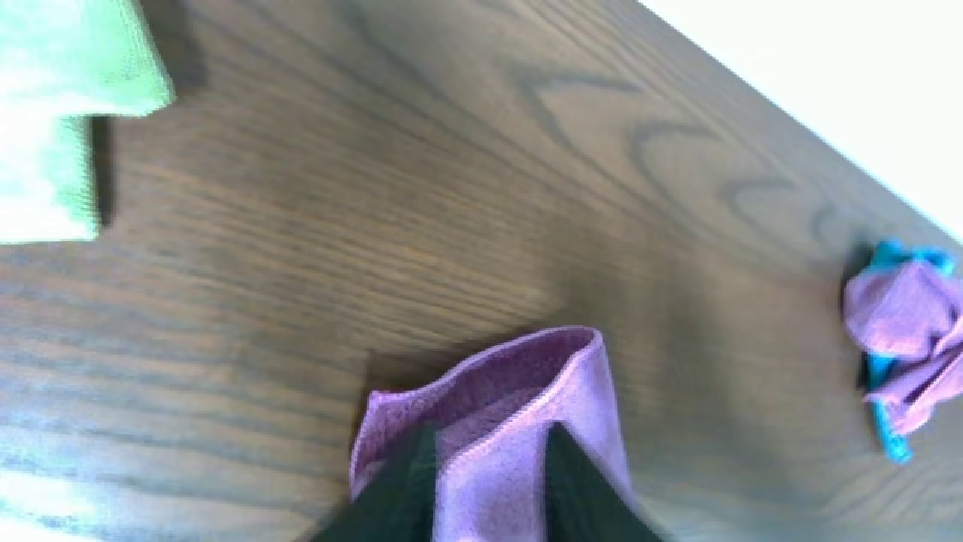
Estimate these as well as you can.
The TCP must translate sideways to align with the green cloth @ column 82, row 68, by 12.0 cm left.
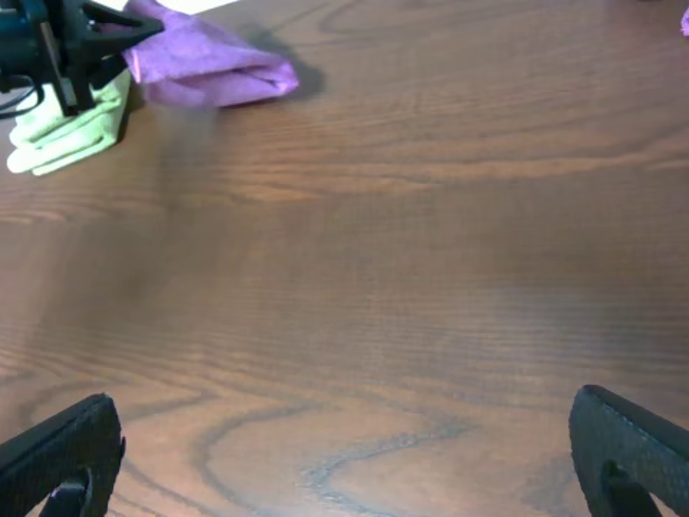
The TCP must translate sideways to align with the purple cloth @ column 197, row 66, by 12.9 cm left.
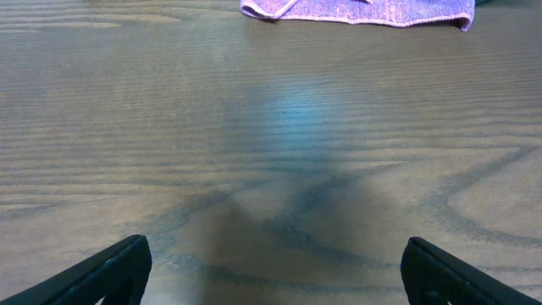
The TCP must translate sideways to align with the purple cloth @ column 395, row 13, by 12.8 cm right.
